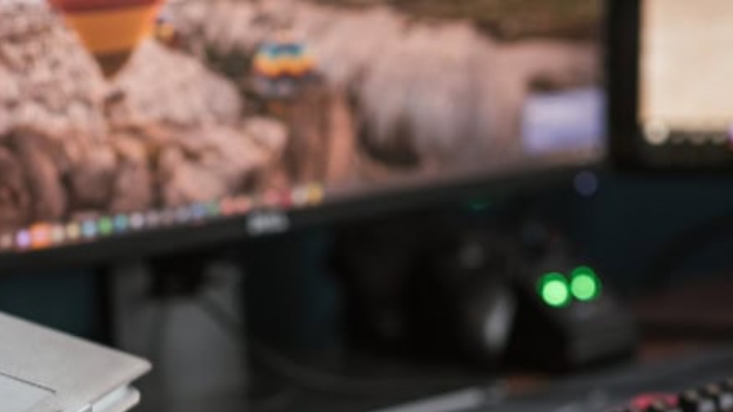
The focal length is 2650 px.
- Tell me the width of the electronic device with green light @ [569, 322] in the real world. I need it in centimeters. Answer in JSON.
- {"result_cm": 8}
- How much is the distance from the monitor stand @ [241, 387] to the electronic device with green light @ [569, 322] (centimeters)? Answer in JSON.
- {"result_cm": 24}
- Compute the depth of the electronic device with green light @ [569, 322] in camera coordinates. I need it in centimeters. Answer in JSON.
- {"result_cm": 183}
